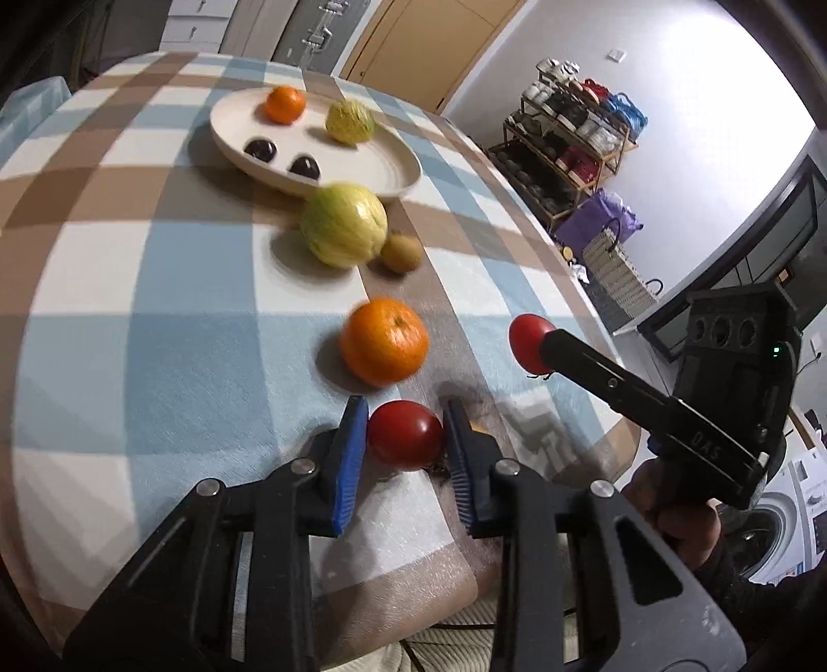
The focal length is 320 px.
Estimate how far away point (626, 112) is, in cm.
105.4
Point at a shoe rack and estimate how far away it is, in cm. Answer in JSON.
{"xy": [569, 135], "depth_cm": 136.5}
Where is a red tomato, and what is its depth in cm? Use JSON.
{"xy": [404, 434], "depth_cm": 11.8}
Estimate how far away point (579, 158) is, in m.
1.322
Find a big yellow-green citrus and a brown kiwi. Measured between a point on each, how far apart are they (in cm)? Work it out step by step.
Big yellow-green citrus: at (344, 225), depth ≈ 15.7 cm
Brown kiwi: at (401, 252), depth ≈ 19.9 cm
Gap across the image ≈ 2.9 cm
Depth gap = 19.9 - 15.7 = 4.2 cm
Total distance = sqrt(gap across the image^2 + depth gap^2) = sqrt(2.9^2 + 4.2^2) = 5.1 cm
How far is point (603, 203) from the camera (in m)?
1.234
